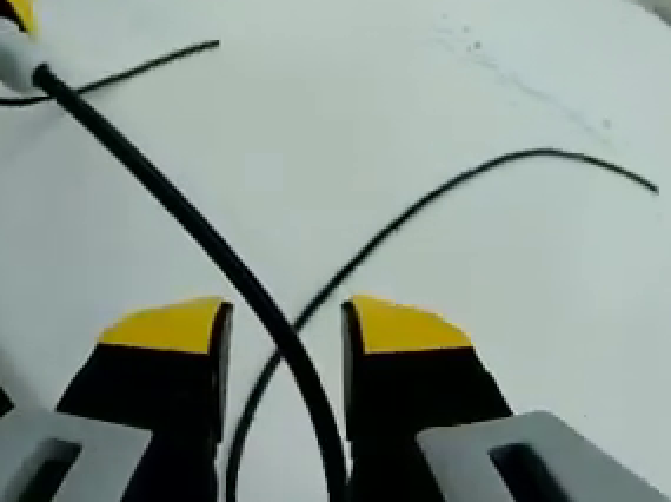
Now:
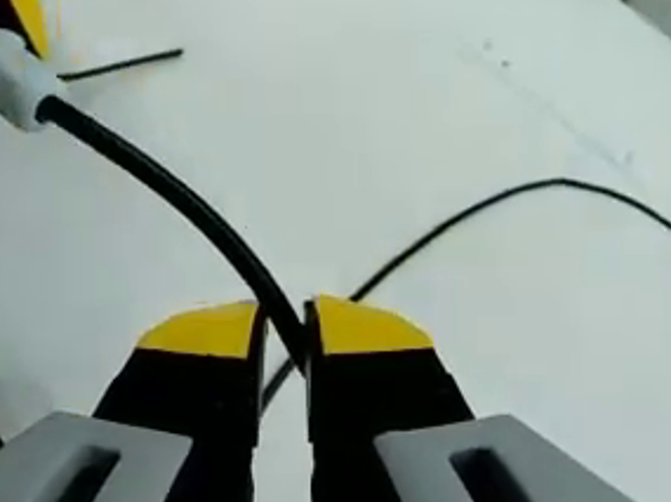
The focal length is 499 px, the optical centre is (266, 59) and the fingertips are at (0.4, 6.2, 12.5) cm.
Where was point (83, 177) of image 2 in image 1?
[81, 173]
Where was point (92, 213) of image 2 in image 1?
[91, 207]
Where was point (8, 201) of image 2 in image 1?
[13, 198]
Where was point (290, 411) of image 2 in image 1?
[287, 405]
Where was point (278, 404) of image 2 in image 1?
[270, 398]
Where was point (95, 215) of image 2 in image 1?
[93, 210]
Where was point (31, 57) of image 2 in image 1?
[27, 39]
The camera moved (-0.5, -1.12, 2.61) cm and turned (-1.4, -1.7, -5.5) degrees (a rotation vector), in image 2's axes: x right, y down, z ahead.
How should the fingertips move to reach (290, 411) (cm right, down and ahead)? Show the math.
Same point in image 1: (287, 405)
Lens distortion: too large to triangulate
Estimated depth: about 23.1 cm
Right of the camera: about 1.4 cm
Down from the camera: about 19.8 cm
From the fingertips = (right, down, depth) - fingertips = (1.4, 19.8, 23.1) - (0.4, 6.2, 12.5) = (1.0, 13.6, 10.6) cm
Would closing now pinch that exact spot? no
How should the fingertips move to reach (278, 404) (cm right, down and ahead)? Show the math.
Same point in image 1: (270, 398)
Lens distortion: too large to triangulate
Estimated depth: about 23.3 cm
Right of the camera: about 0.7 cm
Down from the camera: about 19.4 cm
From the fingertips = (right, down, depth) - fingertips = (0.7, 19.4, 23.3) - (0.4, 6.2, 12.5) = (0.3, 13.2, 10.8) cm
Would closing now pinch that exact spot? no
